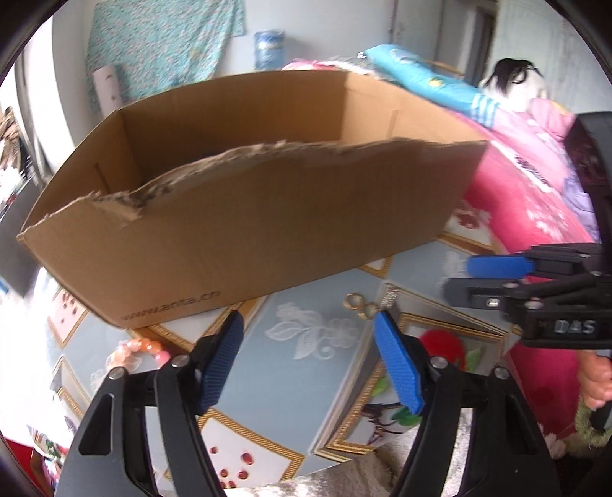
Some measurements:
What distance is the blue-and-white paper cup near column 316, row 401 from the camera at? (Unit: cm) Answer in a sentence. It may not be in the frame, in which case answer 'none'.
none
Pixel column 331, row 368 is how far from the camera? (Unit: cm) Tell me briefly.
Looks like 13.6 cm.
